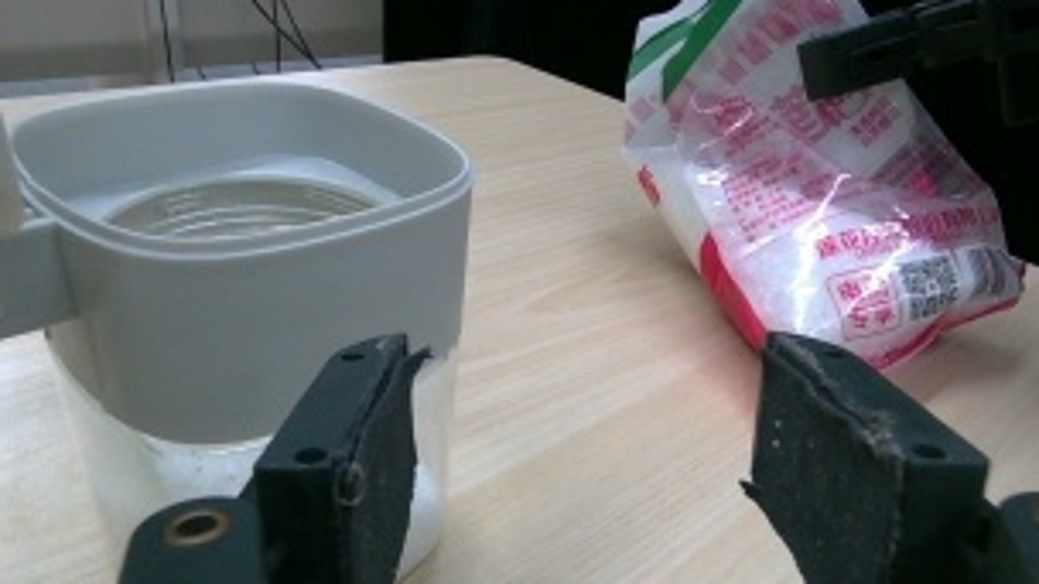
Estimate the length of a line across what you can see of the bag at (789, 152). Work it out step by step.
Physical size ≈ 17.1 cm
Opposite edges: (684, 1), (924, 346)
Apparent size = √((924 - 684)² + (346 - 1)²) = 420 px
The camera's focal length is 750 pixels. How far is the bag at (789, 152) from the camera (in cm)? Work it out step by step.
Depth = focal length · physical size / apparent size = 750 · 17.1 / 420 = 30.5 cm
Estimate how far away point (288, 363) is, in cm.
12.0
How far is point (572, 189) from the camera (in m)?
0.424
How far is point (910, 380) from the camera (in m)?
0.296
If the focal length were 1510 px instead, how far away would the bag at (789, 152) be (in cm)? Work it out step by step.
Depth = focal length · physical size / apparent size = 1510 · 17.1 / 420 = 61.5 cm
